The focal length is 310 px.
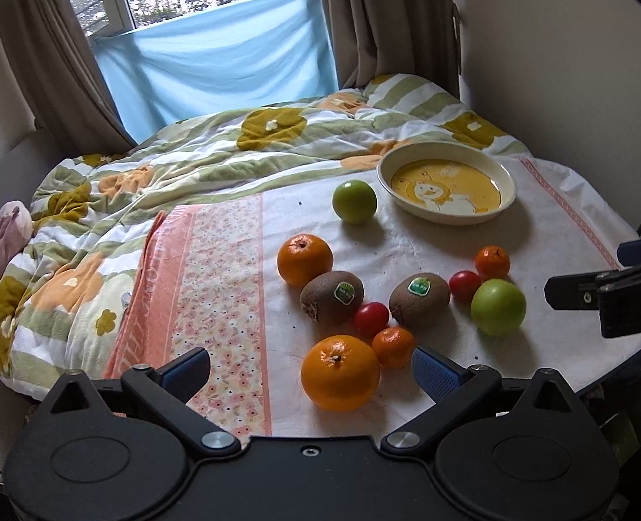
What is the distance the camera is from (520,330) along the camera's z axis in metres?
0.262

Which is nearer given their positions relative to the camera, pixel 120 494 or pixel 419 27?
pixel 120 494

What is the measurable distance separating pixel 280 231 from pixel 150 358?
23.0 cm

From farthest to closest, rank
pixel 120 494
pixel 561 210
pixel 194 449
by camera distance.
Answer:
pixel 561 210 → pixel 194 449 → pixel 120 494

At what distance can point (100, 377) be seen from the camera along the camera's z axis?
0.527 meters

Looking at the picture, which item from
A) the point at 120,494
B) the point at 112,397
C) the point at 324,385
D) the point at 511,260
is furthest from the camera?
the point at 511,260

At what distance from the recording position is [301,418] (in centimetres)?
24.0

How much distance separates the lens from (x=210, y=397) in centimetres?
26.3

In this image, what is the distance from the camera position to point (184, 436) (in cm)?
5.9

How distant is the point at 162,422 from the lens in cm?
6.5

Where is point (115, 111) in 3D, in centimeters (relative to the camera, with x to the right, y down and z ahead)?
(-105.7, -79.8, 125.2)

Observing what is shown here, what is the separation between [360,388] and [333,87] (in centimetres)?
162.4

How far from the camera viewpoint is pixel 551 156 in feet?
2.875

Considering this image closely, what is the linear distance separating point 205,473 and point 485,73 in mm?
1562

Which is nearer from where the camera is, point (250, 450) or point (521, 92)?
point (250, 450)

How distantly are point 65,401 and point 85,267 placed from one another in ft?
2.997

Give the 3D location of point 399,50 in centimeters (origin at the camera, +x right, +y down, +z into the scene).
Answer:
(35.4, -93.6, 113.7)

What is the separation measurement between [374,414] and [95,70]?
1.778 metres

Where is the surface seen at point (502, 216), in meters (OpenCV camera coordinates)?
(0.250, -0.063, 0.377)

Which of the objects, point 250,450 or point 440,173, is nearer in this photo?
point 250,450

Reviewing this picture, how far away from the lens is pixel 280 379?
0.269 meters

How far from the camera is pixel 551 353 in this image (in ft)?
0.776

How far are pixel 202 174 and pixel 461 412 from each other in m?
0.977
